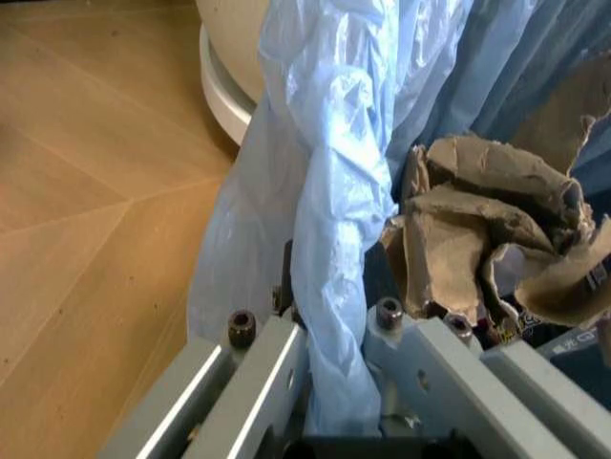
### Next: depth of the surface at [14, 171] minus depth of the surface at [242, 19]. Tell me briefly.
Around 11.0 cm deeper.

### Next: depth of the surface at [36, 147] minus depth of the surface at [45, 431]. Tell me briefly.
Around 14.5 cm deeper.

### Next: depth of the surface at [66, 290] minus depth of the surface at [434, 396]. Tell me briefly.
Around 34.0 cm deeper.

### How far does the surface at [75, 375] lie from the point of view of this shot? Tell me briefly.
It's about 38.2 cm away.

### How much is the distance from the surface at [66, 290] to the surface at [242, 19]? Tell me briefly.
Estimated: 35.9 cm.

